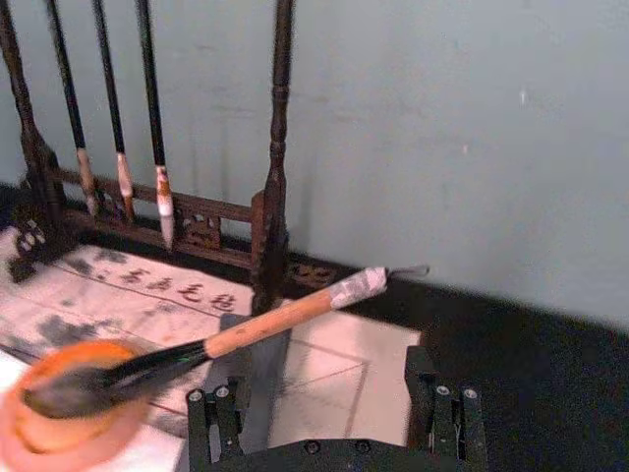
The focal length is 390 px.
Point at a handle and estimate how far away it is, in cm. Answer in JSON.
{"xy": [366, 284], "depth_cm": 21.1}
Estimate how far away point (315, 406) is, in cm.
28.8
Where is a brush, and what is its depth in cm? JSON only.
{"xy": [85, 390], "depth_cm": 22.1}
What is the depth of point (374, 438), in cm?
27.0
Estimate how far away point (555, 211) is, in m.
0.372
